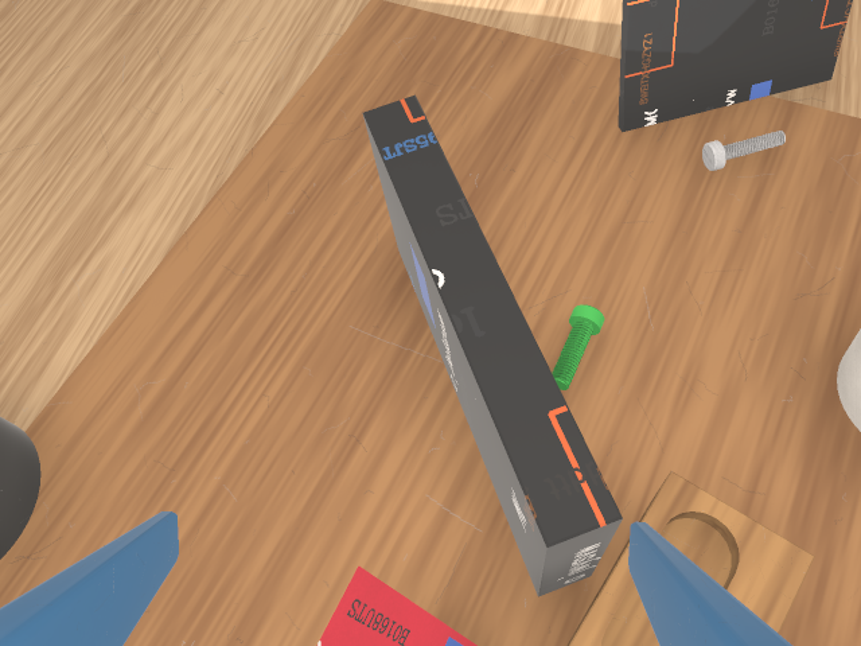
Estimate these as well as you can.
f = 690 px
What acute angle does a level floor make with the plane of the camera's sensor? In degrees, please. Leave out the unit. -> 30
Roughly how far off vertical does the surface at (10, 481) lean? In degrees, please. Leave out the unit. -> 0
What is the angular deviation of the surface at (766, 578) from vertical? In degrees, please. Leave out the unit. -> 90
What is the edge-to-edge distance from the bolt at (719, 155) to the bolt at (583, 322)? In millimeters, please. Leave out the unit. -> 111
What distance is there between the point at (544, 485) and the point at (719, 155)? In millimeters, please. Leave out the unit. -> 241
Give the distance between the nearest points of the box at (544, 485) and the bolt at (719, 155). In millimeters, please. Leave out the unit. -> 149
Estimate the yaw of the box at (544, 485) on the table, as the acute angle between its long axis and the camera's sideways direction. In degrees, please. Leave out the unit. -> 71
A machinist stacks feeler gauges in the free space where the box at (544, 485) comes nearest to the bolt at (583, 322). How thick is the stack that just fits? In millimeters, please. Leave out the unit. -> 18
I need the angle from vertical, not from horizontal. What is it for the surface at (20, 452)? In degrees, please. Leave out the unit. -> 1
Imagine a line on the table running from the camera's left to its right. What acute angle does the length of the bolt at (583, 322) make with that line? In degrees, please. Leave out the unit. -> 64
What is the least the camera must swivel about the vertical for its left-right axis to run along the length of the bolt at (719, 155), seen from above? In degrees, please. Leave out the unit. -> 14
